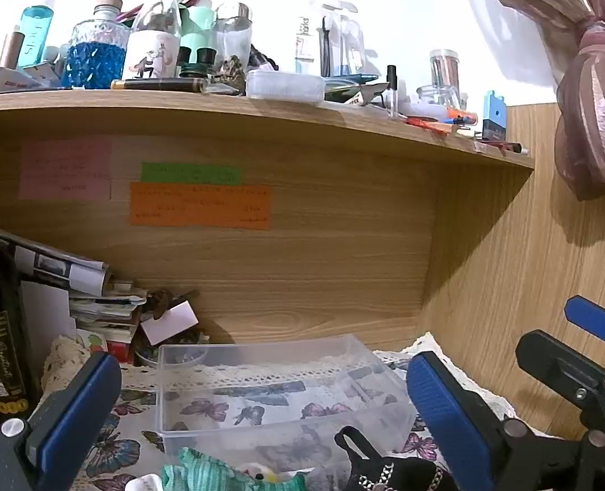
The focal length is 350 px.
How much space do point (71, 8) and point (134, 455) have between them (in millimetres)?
623

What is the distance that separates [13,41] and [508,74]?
712 mm

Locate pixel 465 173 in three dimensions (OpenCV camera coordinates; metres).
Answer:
(0.289, -0.126, 0.549)

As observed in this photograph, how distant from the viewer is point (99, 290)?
0.33m

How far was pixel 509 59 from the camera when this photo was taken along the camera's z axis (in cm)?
46.6

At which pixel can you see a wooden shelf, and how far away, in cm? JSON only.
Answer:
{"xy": [209, 108], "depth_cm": 25.6}

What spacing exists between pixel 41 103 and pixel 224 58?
214mm

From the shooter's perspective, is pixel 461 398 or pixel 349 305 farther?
pixel 349 305

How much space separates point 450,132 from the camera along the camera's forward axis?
343mm

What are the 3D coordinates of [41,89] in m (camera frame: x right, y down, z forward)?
(-0.239, -0.152, 0.229)

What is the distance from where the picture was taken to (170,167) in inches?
17.86

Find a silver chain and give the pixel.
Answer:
[385,489]

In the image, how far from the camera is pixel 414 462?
218 mm

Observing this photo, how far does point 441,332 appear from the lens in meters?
0.60

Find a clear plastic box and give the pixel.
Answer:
(282,393)

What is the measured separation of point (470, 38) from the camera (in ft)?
1.76

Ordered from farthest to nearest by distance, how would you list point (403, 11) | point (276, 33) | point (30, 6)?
point (403, 11), point (276, 33), point (30, 6)

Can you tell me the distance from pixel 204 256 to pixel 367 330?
0.33 m

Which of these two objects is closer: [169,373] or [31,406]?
[31,406]

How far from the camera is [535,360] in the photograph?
0.386 feet
